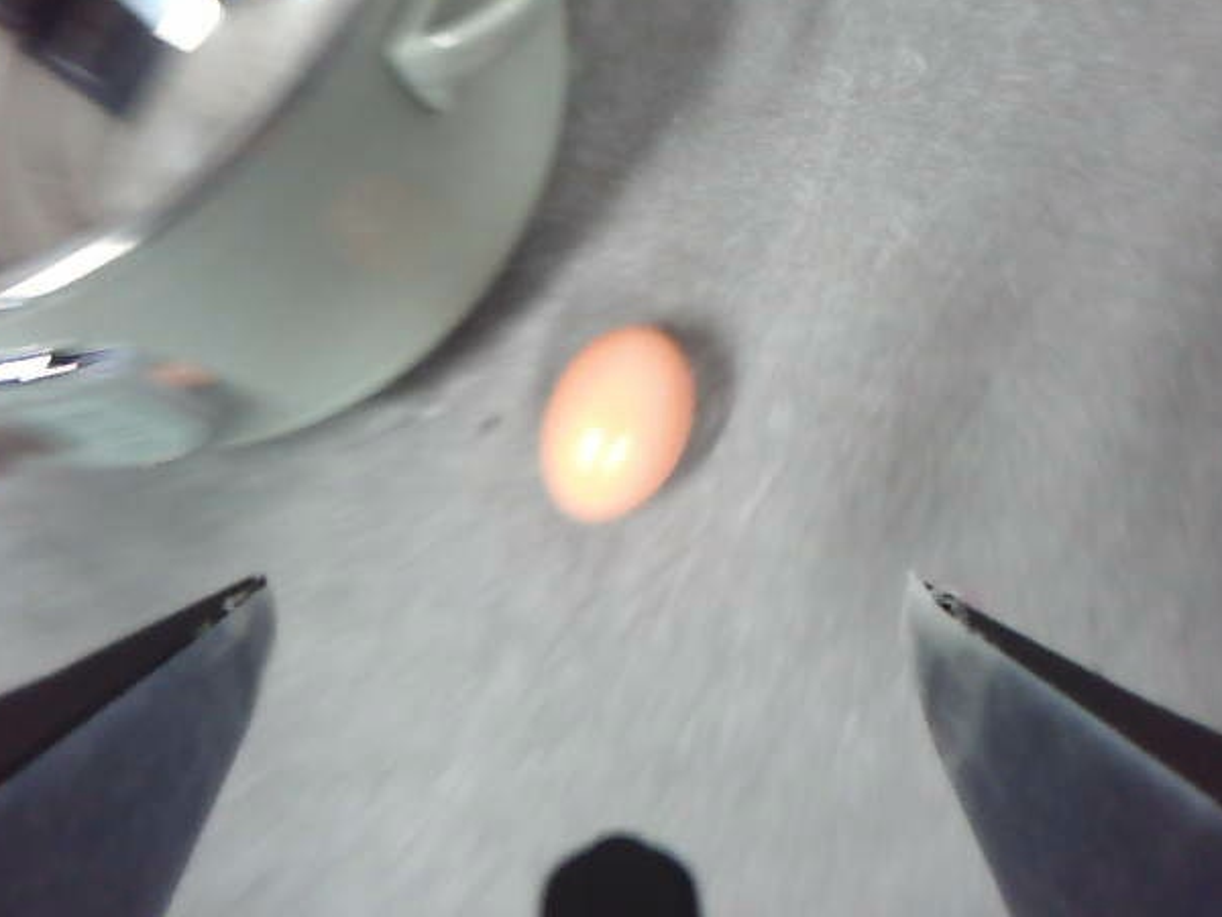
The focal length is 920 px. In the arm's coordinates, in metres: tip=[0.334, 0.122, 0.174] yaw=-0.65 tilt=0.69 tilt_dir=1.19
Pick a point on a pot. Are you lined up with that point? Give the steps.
Pot: pixel (347, 247)
Spot straight below the gripper: (714, 655)
Error right in the picture ≈ -0.079 m
Error up in the picture ≈ 0.094 m
Picture right, in the arm's axes = (cos(yaw), sin(yaw)) = (cos(-0.65), sin(-0.65)) = (0.796, -0.605)
Picture up, in the arm's axes = (-sin(yaw), cos(yaw)) = (0.605, 0.796)
Move = error right · picture right + error up · picture up = -0.079 · (0.796, -0.605) + 0.094 · (0.605, 0.796) = (-0.006, 0.123) m
Goal = tip + move = (0.334, 0.122) + (-0.006, 0.123) = (0.328, 0.245) m
Distance to move = √((-0.006)² + 0.123²) = 0.123 m
Lined up (within 0.02 m)? 0.123 ≥ 0.02, so no
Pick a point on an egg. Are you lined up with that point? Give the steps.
Egg: pixel (618, 422)
Spot straight below the gripper: (714, 655)
Error right in the picture ≈ -0.022 m
Error up in the picture ≈ 0.062 m
Picture right, in the arm's axes = (cos(yaw), sin(yaw)) = (cos(-0.65), sin(-0.65)) = (0.796, -0.605)
Picture up, in the arm's axes = (-sin(yaw), cos(yaw)) = (0.605, 0.796)
Move = error right · picture right + error up · picture up = -0.022 · (0.796, -0.605) + 0.062 · (0.605, 0.796) = (0.020, 0.063) m
Goal = tip + move = (0.334, 0.122) + (0.020, 0.063) = (0.354, 0.185) m
Distance to move = √(0.020² + 0.063²) = 0.066 m
Lined up (within 0.02 m)? 0.066 ≥ 0.02, so no
